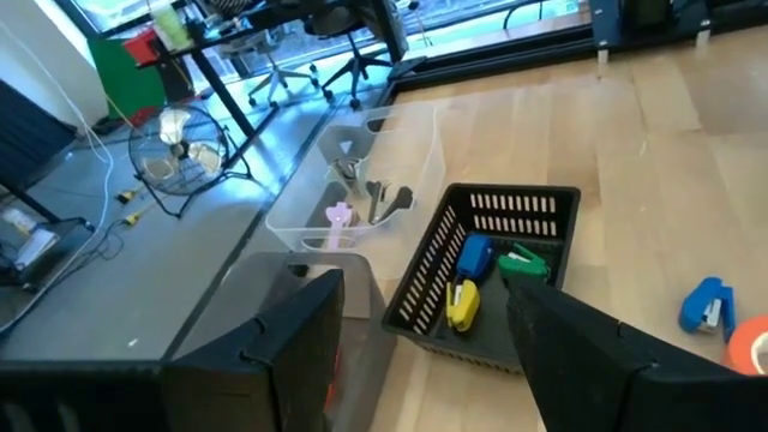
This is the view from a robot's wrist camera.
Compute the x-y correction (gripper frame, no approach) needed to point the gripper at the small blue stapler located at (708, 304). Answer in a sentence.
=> Getting the TCP in line with the small blue stapler located at (708, 304) takes 19.9 cm right and 8.2 cm down.
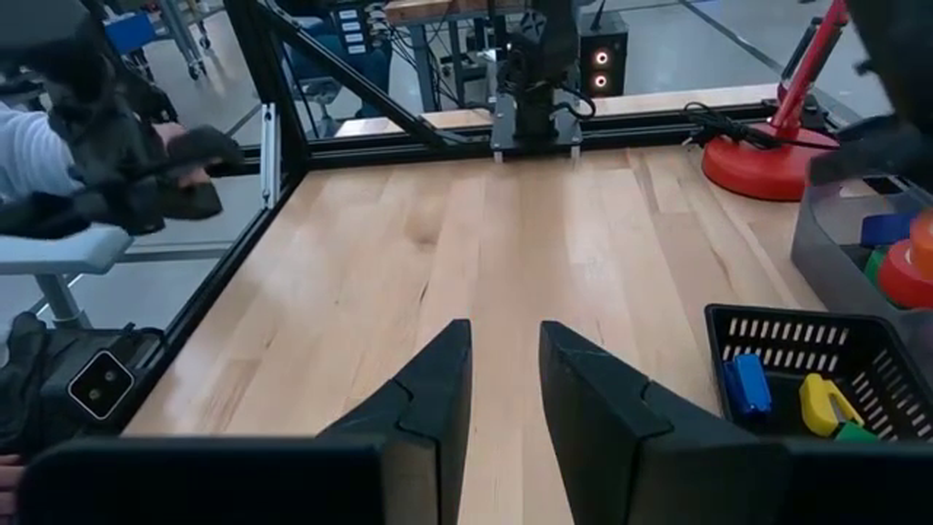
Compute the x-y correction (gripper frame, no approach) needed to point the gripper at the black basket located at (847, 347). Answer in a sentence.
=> Getting the TCP in line with the black basket located at (847, 347) takes 25.4 cm right and 11.5 cm down.
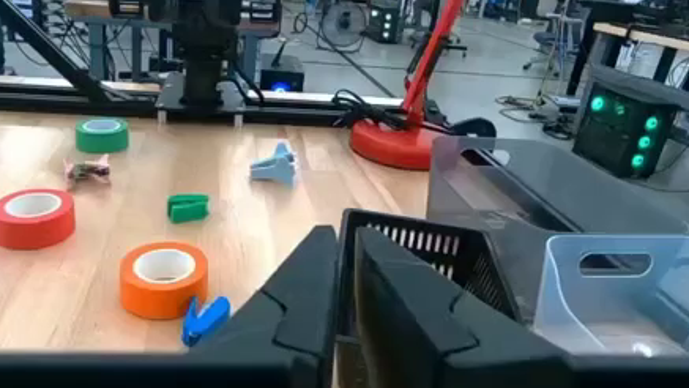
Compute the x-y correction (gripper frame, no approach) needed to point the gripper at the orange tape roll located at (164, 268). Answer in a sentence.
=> Getting the TCP in line with the orange tape roll located at (164, 268) takes 11.3 cm left and 15.2 cm down.
